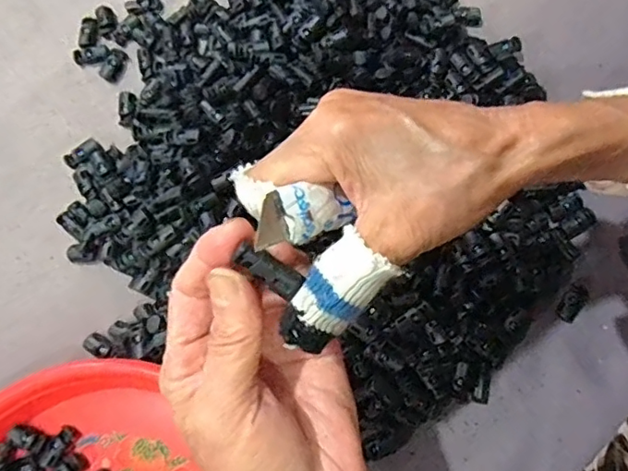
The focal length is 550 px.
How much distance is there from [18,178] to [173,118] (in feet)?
0.47

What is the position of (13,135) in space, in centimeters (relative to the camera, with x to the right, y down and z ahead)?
(-23.9, -8.3, 48.6)

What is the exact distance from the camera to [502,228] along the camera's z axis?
374mm

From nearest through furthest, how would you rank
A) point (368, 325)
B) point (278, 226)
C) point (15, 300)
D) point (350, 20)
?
point (278, 226), point (368, 325), point (350, 20), point (15, 300)

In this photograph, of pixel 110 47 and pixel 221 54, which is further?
pixel 110 47

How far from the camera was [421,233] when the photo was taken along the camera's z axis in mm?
190

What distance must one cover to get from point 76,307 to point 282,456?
0.29 metres

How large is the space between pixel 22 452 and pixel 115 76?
0.29 metres

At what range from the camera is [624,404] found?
14.11 inches

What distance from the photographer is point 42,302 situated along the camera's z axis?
1.482 feet

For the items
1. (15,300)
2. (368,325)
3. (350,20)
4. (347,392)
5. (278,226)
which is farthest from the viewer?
(15,300)

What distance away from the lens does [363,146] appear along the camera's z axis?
195 millimetres

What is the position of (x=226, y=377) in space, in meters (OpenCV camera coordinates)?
(-0.029, 0.049, 0.201)

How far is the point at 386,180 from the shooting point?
0.637 feet

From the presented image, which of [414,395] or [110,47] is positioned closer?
[414,395]

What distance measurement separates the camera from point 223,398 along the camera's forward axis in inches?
7.85

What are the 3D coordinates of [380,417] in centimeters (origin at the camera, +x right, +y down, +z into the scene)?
(4.8, 12.5, 38.2)

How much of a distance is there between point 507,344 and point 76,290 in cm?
32.2

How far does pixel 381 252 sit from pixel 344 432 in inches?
3.27

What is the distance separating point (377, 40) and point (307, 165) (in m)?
0.24

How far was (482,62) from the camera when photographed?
1.341 feet

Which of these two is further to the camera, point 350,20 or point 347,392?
point 350,20

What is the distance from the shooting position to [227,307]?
206 millimetres
